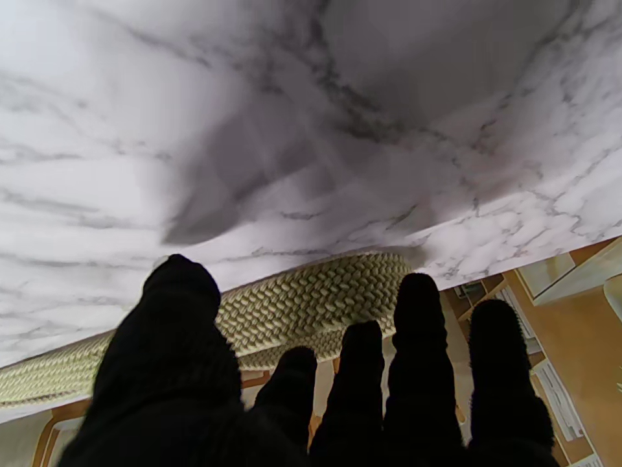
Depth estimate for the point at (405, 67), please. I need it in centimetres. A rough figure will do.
8 centimetres, roughly.
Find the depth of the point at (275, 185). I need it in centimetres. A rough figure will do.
The point at (275, 185) sits about 11 centimetres away.
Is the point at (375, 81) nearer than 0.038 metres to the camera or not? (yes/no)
No.
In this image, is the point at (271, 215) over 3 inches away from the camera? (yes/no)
Yes.
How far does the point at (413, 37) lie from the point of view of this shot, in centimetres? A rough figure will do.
The camera is 7 centimetres from the point at (413, 37).
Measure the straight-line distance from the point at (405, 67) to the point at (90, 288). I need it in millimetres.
That's roughly 137 millimetres.
